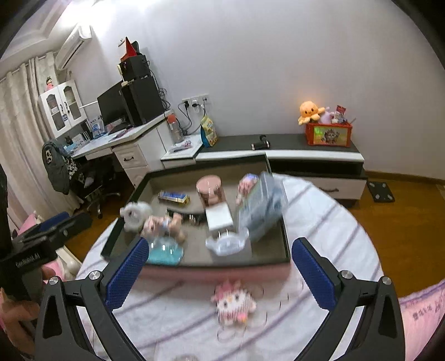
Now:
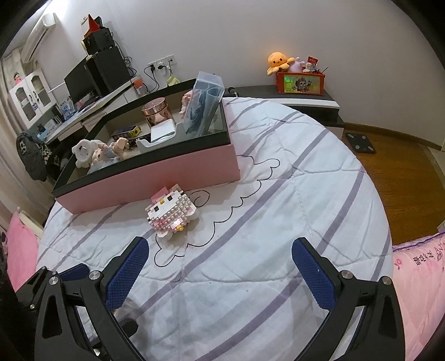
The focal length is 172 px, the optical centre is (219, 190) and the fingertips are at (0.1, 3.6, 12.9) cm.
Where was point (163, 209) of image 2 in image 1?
[232, 306]
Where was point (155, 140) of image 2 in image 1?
[215, 231]
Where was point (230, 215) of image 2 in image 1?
[279, 308]
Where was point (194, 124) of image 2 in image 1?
[254, 224]
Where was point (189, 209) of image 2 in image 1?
[251, 307]
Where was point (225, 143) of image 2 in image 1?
[286, 262]
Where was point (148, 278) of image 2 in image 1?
[209, 348]
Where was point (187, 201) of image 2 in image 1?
[250, 301]
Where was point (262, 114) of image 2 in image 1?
[307, 208]
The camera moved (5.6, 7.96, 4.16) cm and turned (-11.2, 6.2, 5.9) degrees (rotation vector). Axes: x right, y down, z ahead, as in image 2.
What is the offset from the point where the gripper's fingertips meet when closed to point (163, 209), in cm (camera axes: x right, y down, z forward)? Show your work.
Match in image 1: (232, 306)
Lens distortion: too large to triangulate
Depth ≈ 14.4 cm
Right of the camera ≈ -4.9 cm
Down from the camera ≈ 1.7 cm
From the fingertips = (right, down, depth) − fingertips = (-4.9, 1.7, 14.4) − (0.1, 3.6, 12.9) = (-5.0, -1.9, 1.5) cm
Between the fingers? no
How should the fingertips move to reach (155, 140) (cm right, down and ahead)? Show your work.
Match in image 1: (215, 231)
Lens distortion: too large to triangulate
Depth ≈ 22.2 cm
Right of the camera ≈ -9.0 cm
Down from the camera ≈ -7.0 cm
From the fingertips = (right, down, depth) − fingertips = (-9.0, -7.0, 22.2) − (0.1, 3.6, 12.9) = (-9.1, -10.6, 9.3) cm
Between the fingers? no
